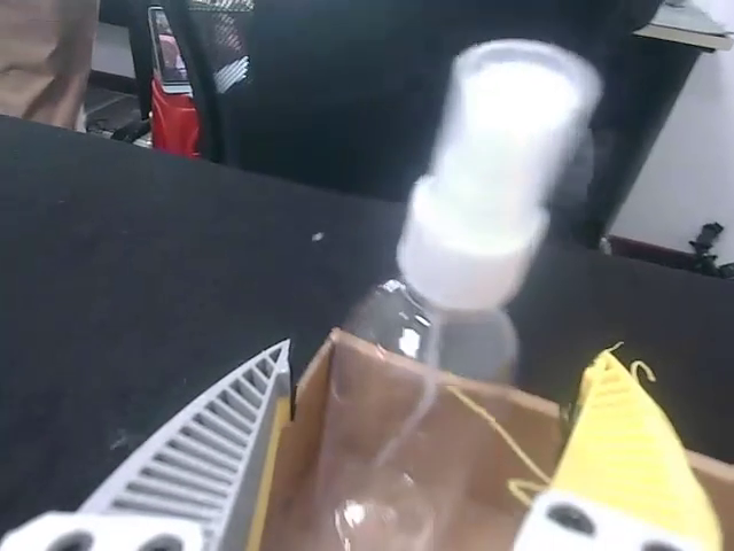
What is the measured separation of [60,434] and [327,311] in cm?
12.5

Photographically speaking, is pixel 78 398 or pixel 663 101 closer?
pixel 78 398

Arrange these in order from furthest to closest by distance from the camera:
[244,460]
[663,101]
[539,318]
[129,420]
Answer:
[663,101], [539,318], [129,420], [244,460]

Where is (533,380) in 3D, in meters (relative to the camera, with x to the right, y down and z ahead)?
(0.084, 0.053, 0.246)

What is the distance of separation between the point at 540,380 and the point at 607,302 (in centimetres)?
8.6

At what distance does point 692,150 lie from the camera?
1.28 m

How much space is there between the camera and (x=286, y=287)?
0.28m

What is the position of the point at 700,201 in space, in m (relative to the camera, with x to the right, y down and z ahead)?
(0.874, -0.170, 1.324)

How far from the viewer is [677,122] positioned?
1256 mm

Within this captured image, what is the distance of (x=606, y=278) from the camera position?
1.047 feet

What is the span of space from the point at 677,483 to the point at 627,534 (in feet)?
0.06

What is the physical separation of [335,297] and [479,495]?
123 mm

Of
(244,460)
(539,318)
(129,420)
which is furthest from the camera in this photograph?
(539,318)

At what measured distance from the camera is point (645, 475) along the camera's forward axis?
0.265ft

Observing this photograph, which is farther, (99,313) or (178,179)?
(178,179)

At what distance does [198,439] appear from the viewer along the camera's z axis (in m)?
0.09

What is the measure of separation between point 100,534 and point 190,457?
2.1 cm

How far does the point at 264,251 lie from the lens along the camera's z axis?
29.5cm

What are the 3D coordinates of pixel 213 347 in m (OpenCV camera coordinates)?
(-0.063, 0.035, 0.236)

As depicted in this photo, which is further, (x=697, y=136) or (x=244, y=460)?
(x=697, y=136)

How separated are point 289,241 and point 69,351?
0.13 metres

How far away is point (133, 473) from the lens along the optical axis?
8.2 centimetres

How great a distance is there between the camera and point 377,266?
299mm
